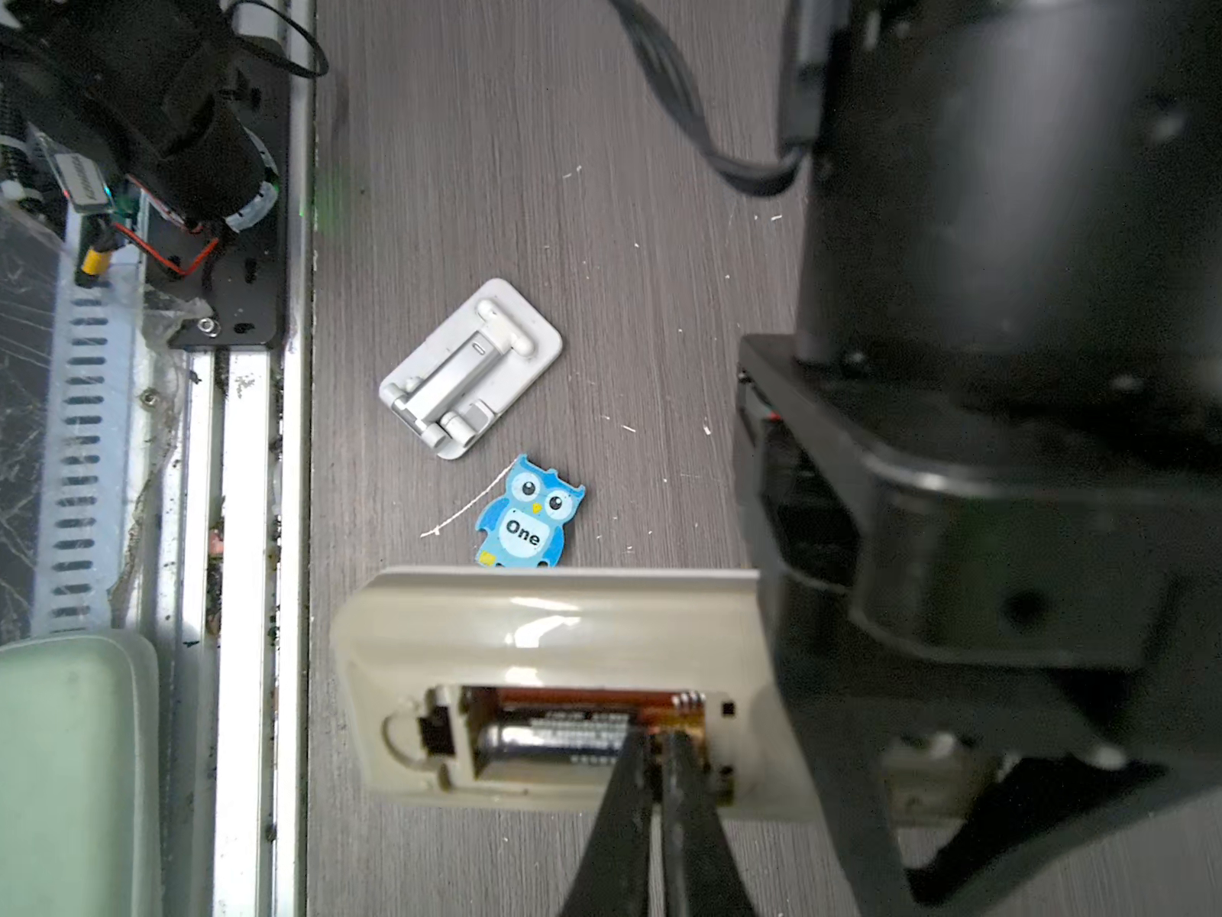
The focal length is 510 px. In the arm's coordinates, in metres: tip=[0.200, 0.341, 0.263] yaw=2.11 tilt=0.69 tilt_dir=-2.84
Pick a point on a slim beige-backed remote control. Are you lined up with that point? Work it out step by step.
Slim beige-backed remote control: pixel (545, 627)
Where the gripper would land, going straight down: (578, 627)
Offset right in the image ≈ -0.020 m
Offset up in the image ≈ 0.023 m
Image right, in the arm's axes = (cos(yaw), sin(yaw)) = (cos(2.11), sin(2.11)) = (-0.513, 0.858)
Image up, in the arm's axes = (-sin(yaw), cos(yaw)) = (-0.858, -0.513)
Move = offset right × image right + offset up × image up = -0.020 × (-0.513, 0.858) + 0.023 × (-0.858, -0.513) = (-0.009, -0.029) m
Goal = tip + move = (0.200, 0.341) + (-0.009, -0.029) = (0.191, 0.312) m
Length of the move = √((-0.009)² + (-0.029)²) = 0.030 m
Lined up (within 0.02 m)? 0.030 ≥ 0.02, so no
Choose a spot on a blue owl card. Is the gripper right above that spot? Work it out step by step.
Blue owl card: pixel (528, 516)
Where the gripper would land, going straight down: (578, 627)
Offset right in the image ≈ -0.035 m
Offset up in the image ≈ 0.065 m
Image right, in the arm's axes = (cos(yaw), sin(yaw)) = (cos(2.11), sin(2.11)) = (-0.513, 0.858)
Image up, in the arm's axes = (-sin(yaw), cos(yaw)) = (-0.858, -0.513)
Move = offset right × image right + offset up × image up = -0.035 × (-0.513, 0.858) + 0.065 × (-0.858, -0.513) = (-0.038, -0.063) m
Goal = tip + move = (0.200, 0.341) + (-0.038, -0.063) = (0.162, 0.278) m
Length of the move = √((-0.038)² + (-0.063)²) = 0.074 m
Lined up (within 0.02 m)? 0.074 ≥ 0.02, so no
